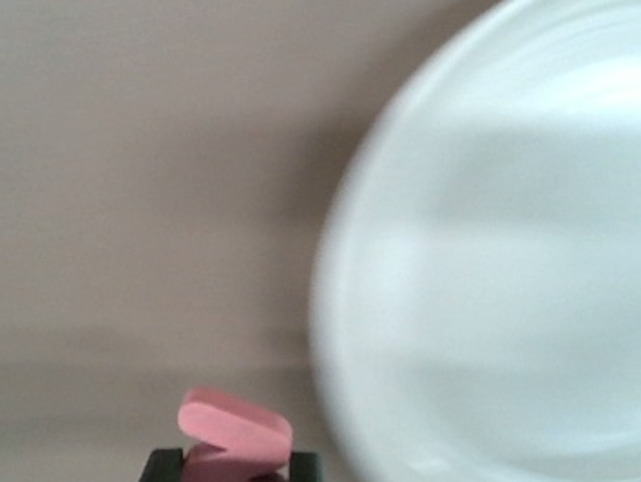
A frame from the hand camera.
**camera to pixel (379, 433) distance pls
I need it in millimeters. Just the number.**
216

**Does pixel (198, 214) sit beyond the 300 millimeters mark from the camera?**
No.

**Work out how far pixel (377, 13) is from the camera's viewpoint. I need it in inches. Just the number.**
8

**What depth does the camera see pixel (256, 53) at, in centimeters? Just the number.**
20

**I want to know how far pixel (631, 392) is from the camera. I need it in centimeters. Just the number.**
24

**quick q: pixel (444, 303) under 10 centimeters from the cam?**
No.

